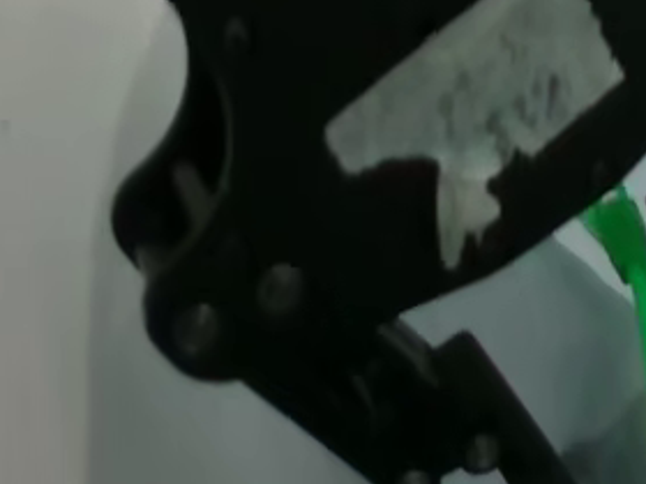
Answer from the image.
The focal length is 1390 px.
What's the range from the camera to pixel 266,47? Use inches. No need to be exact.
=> 5 inches
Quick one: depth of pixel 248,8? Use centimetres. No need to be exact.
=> 12 centimetres
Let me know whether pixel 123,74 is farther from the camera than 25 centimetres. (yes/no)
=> yes
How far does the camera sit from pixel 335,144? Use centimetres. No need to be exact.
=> 13 centimetres
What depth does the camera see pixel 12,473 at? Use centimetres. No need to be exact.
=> 31 centimetres
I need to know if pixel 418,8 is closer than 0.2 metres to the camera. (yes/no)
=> yes
